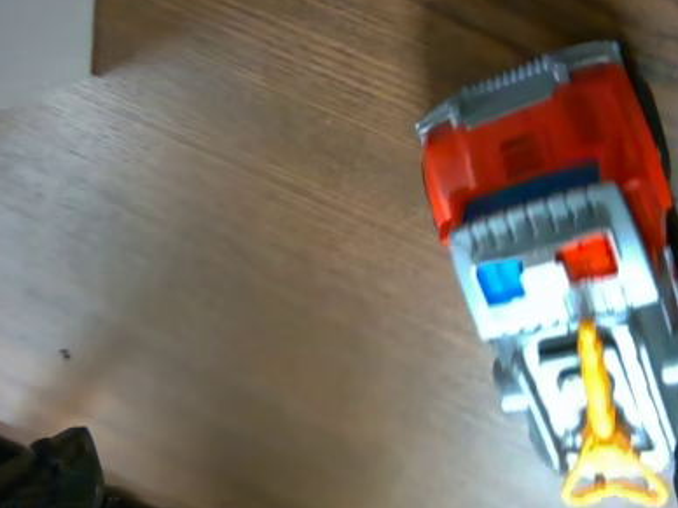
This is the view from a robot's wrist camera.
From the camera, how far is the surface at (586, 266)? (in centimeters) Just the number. 11.4
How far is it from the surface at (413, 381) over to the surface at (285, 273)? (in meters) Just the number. 0.070
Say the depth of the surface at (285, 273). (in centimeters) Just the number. 23.0
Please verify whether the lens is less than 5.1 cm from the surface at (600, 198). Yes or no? No.
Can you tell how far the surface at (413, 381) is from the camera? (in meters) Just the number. 0.236
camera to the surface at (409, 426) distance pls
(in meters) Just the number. 0.250
